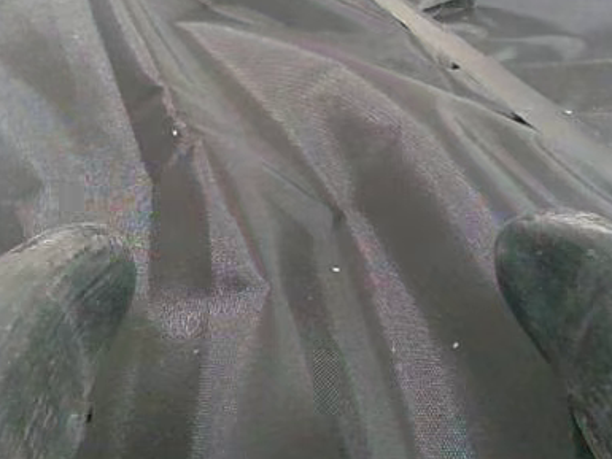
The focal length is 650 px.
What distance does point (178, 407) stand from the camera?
10.2cm

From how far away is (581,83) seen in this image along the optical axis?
9.23 inches

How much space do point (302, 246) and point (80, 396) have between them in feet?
0.204

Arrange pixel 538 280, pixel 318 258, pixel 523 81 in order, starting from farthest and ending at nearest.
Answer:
pixel 523 81
pixel 318 258
pixel 538 280

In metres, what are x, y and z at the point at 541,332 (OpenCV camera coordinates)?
(0.032, 0.014, 0.093)

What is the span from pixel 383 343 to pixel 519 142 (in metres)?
0.077

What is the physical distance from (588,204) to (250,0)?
0.500ft

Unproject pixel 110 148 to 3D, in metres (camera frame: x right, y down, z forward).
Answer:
(-0.047, -0.019, 0.149)

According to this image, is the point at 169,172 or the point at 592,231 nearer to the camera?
the point at 592,231

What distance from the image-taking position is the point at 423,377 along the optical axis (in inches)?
4.37

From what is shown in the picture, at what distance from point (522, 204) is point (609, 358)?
65 mm

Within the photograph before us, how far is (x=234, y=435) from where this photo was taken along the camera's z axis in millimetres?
101

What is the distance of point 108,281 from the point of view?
8.8cm

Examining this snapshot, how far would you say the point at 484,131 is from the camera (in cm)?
16.6

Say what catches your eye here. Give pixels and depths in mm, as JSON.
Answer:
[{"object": "cloth", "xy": [278, 91], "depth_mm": 175}]

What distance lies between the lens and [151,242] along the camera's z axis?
0.128 metres

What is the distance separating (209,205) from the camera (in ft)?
0.447

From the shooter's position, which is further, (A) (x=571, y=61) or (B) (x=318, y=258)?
(A) (x=571, y=61)
